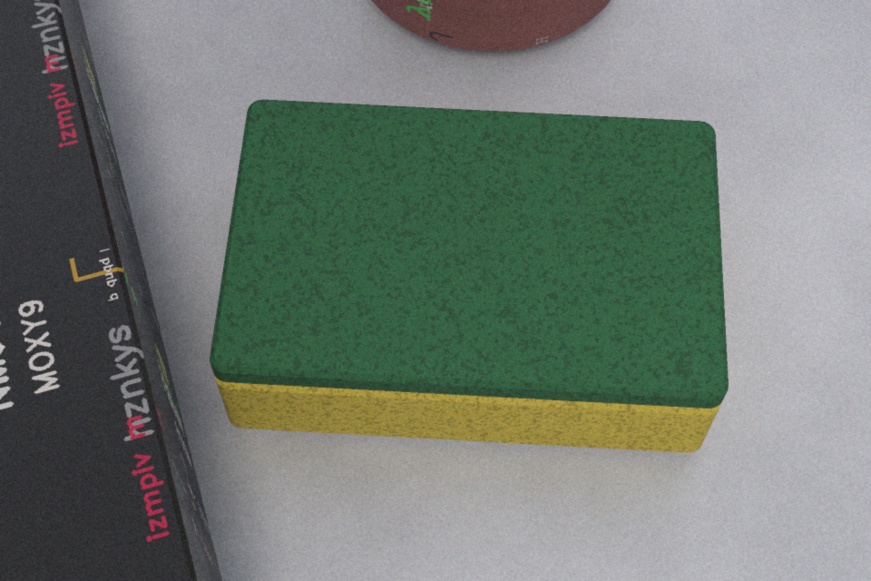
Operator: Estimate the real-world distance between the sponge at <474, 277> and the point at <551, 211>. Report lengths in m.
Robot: My estimate is 0.021 metres.
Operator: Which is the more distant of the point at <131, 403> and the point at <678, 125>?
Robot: The point at <678, 125>, by depth.
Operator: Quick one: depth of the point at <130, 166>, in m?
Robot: Its depth is about 0.298 metres.
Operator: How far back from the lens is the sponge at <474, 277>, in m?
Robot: I'd estimate 0.252 metres.
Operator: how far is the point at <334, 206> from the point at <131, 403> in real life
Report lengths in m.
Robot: That's roughly 0.068 metres.
